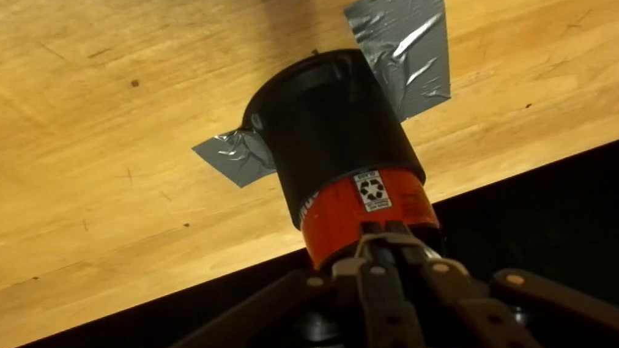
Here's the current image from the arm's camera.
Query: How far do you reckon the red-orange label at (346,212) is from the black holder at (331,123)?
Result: 2.0 inches
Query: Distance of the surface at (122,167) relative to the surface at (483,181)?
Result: 14.2 inches
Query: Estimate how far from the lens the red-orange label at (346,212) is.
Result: 8.2 inches
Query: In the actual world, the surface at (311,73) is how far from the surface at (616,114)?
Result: 13.8 inches
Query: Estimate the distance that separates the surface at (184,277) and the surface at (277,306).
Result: 15.2 inches
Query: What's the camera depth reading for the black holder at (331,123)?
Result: 9.1 inches
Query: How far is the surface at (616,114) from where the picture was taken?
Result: 17.2 inches
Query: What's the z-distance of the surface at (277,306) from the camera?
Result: 4.2 inches
